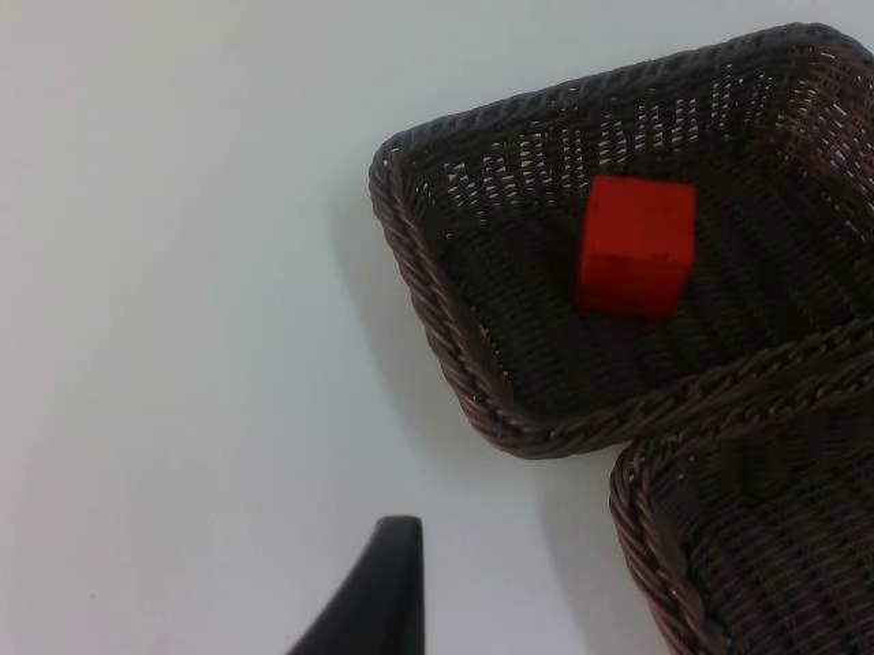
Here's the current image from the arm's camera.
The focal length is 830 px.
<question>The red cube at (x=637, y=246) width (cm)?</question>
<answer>5.1 cm</answer>
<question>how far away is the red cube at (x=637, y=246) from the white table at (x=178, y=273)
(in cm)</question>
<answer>24.8 cm</answer>
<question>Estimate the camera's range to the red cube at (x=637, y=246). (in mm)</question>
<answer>395 mm</answer>
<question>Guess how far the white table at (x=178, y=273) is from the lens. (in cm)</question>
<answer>46.5 cm</answer>
